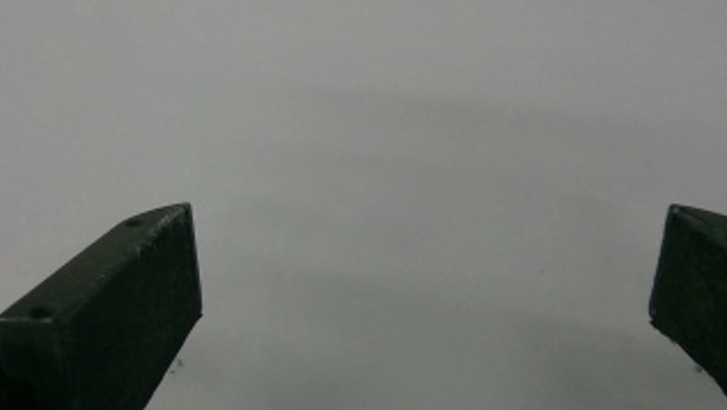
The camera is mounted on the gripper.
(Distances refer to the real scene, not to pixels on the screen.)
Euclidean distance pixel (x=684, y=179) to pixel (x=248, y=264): 4.9 inches
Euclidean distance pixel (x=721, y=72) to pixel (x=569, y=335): 4.4 inches
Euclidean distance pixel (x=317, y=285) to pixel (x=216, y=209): 1.5 inches
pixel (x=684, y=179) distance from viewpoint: 5.5 inches
